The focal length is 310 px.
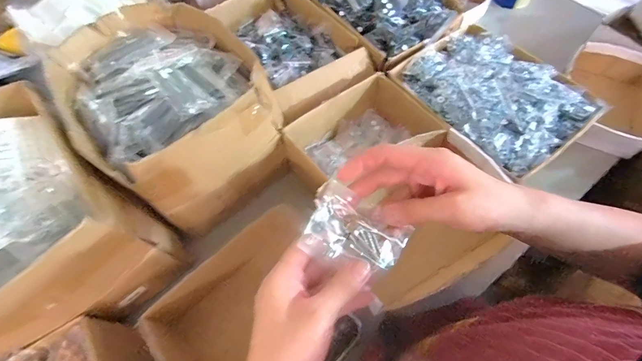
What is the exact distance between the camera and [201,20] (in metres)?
0.550

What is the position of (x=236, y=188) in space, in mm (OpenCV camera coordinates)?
(-149, 15, 560)

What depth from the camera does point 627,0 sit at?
37.98 inches

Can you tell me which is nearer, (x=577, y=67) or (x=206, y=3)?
(x=577, y=67)

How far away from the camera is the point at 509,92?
533 millimetres

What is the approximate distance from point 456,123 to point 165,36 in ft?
1.801

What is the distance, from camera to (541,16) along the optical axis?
2.774 ft

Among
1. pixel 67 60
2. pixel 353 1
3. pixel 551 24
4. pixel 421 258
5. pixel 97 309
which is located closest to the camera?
pixel 421 258

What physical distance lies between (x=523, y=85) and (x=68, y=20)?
36.94 inches

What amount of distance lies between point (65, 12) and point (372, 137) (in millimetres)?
714

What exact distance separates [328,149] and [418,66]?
0.792 feet

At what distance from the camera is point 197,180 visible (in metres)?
0.483

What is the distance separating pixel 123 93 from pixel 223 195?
223 millimetres

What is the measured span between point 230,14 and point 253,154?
0.469 meters

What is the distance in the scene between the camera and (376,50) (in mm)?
642

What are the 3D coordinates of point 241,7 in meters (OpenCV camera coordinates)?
(-0.199, -0.434, 0.786)

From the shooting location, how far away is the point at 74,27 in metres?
0.702

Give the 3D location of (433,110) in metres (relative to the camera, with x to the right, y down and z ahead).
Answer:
(0.206, -0.127, 0.558)

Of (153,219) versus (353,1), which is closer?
(153,219)

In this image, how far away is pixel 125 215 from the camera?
430mm

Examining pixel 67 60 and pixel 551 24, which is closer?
pixel 67 60

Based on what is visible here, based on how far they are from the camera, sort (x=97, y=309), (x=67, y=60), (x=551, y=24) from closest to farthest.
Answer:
(x=97, y=309)
(x=67, y=60)
(x=551, y=24)

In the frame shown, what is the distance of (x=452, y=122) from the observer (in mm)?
533
